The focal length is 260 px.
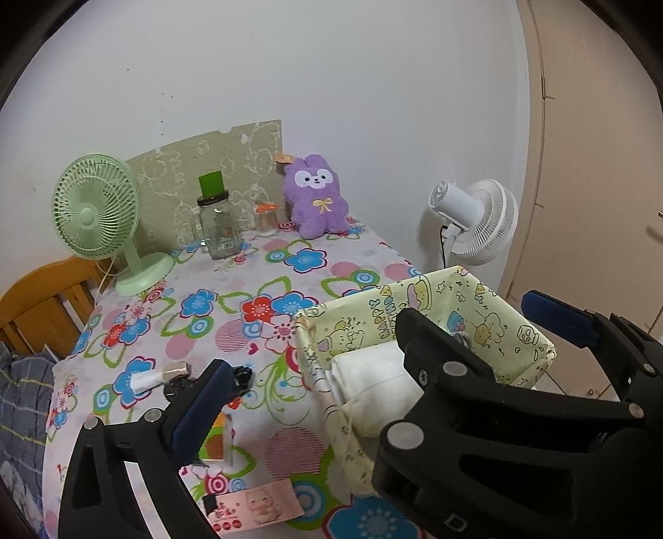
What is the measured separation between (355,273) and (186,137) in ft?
1.710

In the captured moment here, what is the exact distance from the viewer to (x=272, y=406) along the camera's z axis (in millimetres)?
247

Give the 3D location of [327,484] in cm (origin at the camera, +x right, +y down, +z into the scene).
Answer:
(-0.6, 17.2, 17.8)

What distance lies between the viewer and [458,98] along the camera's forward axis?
0.611 m

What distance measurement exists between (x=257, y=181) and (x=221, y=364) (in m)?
0.603

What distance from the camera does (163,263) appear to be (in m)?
0.500

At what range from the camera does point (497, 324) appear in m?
0.217

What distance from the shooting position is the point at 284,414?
0.239 metres

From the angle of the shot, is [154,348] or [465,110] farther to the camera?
[465,110]

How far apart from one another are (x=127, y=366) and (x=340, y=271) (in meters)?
0.396

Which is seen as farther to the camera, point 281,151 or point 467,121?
point 467,121

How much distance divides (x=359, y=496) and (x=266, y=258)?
0.449m

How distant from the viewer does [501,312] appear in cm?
21.3

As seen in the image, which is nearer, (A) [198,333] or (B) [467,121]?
(A) [198,333]

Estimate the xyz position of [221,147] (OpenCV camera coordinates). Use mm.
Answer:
(-277, -348, 511)

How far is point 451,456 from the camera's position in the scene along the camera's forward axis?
0.037 m

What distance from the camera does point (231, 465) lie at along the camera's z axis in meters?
0.189

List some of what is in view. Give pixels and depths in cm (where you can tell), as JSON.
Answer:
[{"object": "green fan", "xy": [99, 224]}, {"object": "jar", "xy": [218, 228], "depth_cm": 48.3}, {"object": "small box", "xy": [219, 443], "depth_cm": 18.8}, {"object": "pink card", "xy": [257, 506]}, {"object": "purple plush", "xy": [317, 203], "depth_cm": 54.5}, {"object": "floral tablecloth", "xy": [249, 290], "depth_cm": 41.9}]
